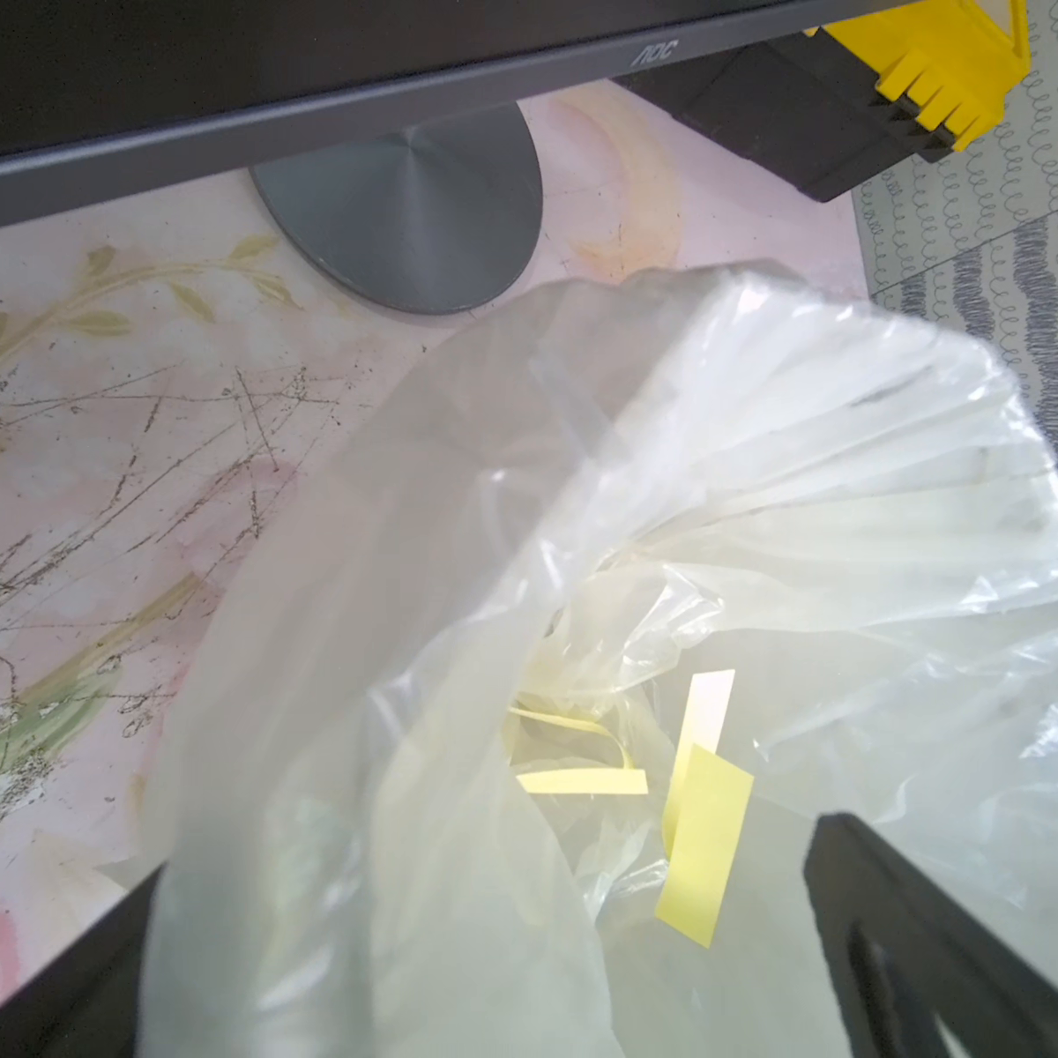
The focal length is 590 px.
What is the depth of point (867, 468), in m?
0.154
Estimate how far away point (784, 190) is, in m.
0.556
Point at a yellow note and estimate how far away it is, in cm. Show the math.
Location: (714, 795)
Endpoints: (675, 928), (720, 757)
Span in pixels = sqrt((720 - 675)^2 + (928 - 757)^2) = 177 px
True span: about 6.3 cm
Depth = focal length * true span / span in pixels = 590 * 6.3 / 177 = 21.0 cm
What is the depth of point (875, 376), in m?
0.128
